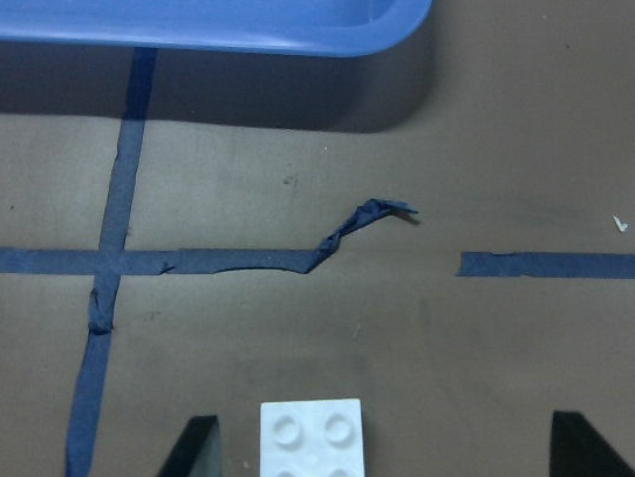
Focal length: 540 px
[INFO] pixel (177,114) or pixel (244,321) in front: Pixel (244,321).
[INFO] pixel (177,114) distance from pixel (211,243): 6.2 cm.
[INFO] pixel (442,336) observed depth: 20.1 cm.
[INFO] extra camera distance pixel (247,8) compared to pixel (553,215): 3.9 cm.
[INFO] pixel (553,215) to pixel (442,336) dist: 6.9 cm.
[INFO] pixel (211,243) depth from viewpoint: 21.7 cm.
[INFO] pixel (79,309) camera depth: 20.9 cm.
